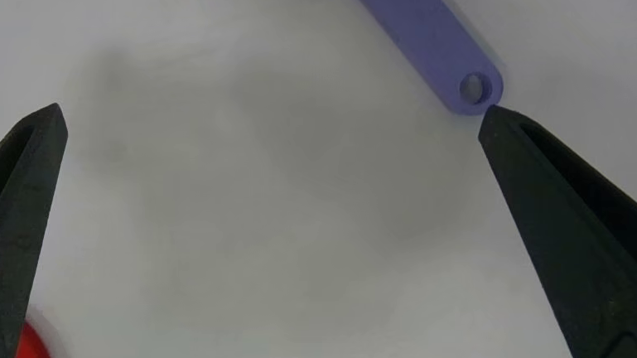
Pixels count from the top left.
The actual distance between the spot at pixel column 248, row 272 and the spot at pixel column 369, row 306 is close to four centimetres.
The spot at pixel column 304, row 254 lies at a distance from the spot at pixel column 554, row 24 of about eleven centimetres.
Measured in 3D, the distance from the spot at pixel column 354, row 224 to the spot at pixel column 511, row 232 is five centimetres.
Measured from the camera, the spot at pixel column 180, row 345 is eighteen centimetres away.
